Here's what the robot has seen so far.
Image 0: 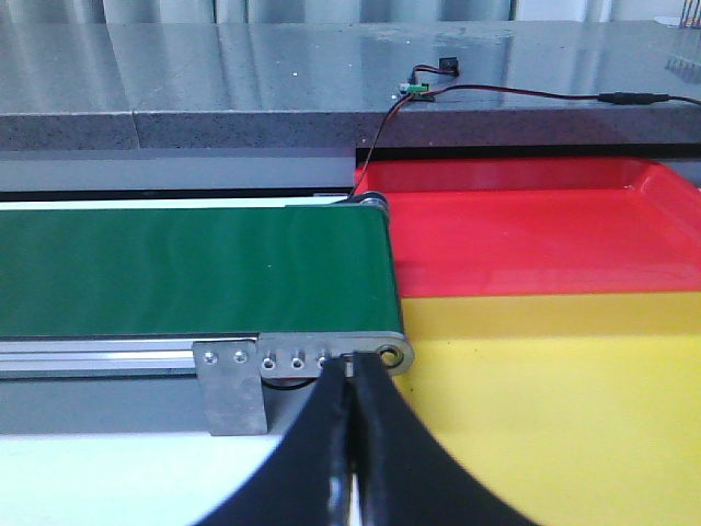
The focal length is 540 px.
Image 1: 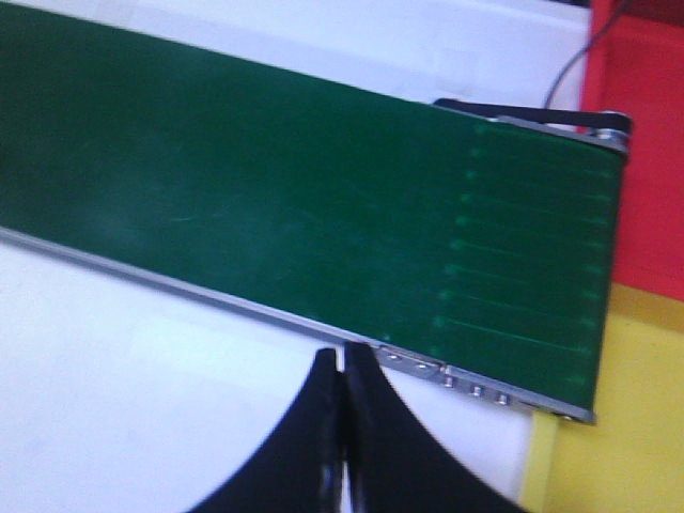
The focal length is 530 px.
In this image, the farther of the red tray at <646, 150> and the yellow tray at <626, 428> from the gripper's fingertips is the red tray.
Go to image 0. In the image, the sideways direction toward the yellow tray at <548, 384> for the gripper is right.
